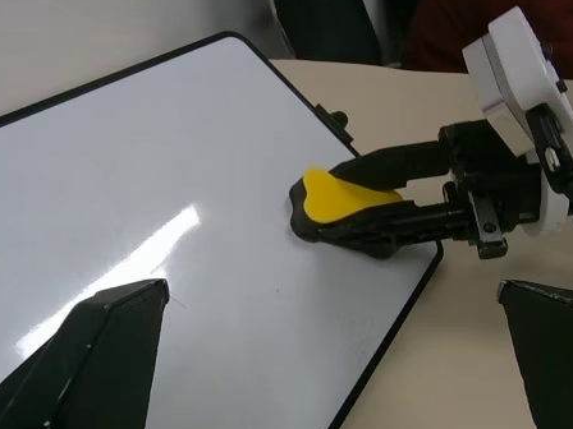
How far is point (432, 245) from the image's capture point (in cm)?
30.3

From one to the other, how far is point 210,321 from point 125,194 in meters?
0.07

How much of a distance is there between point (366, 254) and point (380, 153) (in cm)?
5.4

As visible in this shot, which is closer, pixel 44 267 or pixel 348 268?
pixel 44 267

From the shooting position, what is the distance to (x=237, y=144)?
272 mm

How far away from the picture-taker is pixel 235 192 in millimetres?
255

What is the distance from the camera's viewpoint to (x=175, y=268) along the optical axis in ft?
0.71

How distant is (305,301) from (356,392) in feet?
0.16

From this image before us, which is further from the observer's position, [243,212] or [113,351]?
[243,212]

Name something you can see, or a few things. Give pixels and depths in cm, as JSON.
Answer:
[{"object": "eraser", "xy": [340, 197], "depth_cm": 26.6}]

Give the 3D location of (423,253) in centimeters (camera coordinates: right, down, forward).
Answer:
(8.1, 2.3, 29.6)

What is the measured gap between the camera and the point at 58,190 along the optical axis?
21.1 centimetres

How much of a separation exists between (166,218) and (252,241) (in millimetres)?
42

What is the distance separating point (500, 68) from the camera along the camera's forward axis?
7.45 inches

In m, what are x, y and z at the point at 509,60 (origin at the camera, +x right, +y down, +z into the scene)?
(0.081, -0.056, 0.187)

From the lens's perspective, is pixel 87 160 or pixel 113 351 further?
pixel 87 160

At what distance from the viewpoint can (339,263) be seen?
26.1cm

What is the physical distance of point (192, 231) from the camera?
0.759 feet
